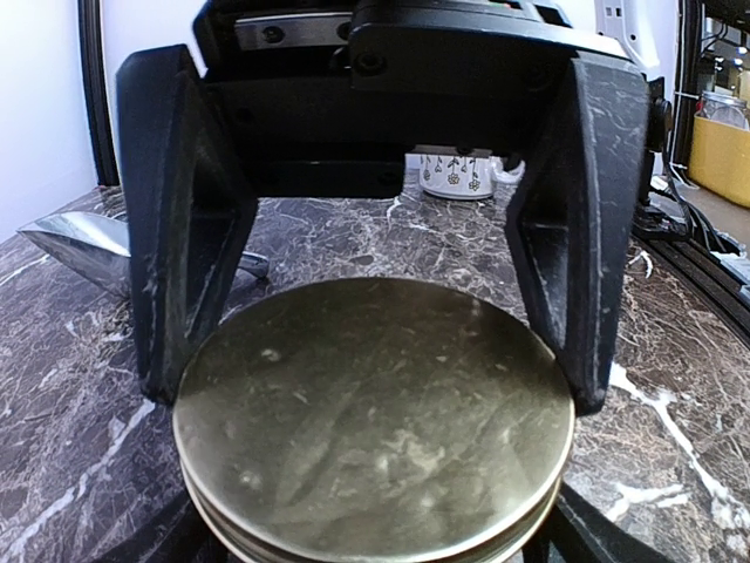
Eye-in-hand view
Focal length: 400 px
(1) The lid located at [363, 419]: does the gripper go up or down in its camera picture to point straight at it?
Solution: up
